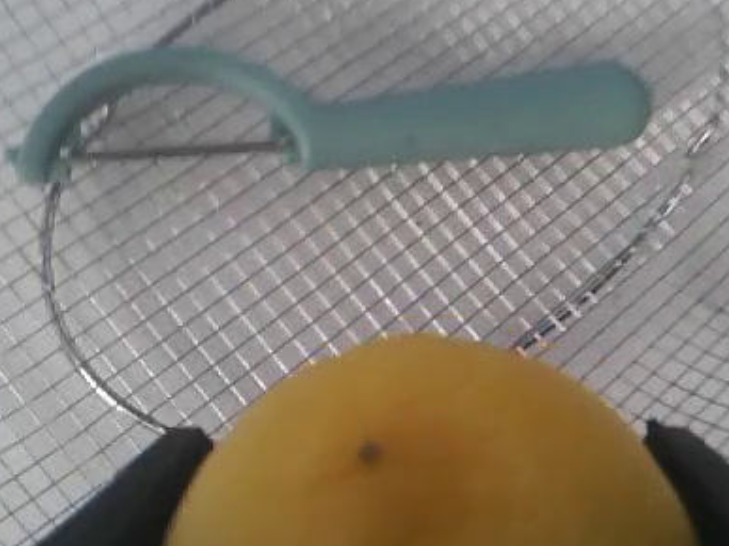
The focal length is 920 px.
Query: Looking at this photo, what's the depth of point (714,422) in centimetres? Roughly is fine. Spell it out.
Result: twenty-six centimetres
Query: Looking at this photo, what's the depth of point (605,85) in centimetres? Roughly is fine. Spell it out.
Result: twenty-five centimetres
Query: Looking at this photo, what's the depth of point (202,437) in centimetres? Roughly is fine. Spell it out.
Result: eleven centimetres
Query: Looking at this photo, what's the depth of point (620,219) in centimetres? Roughly is fine. Spell it out.
Result: twenty-six centimetres
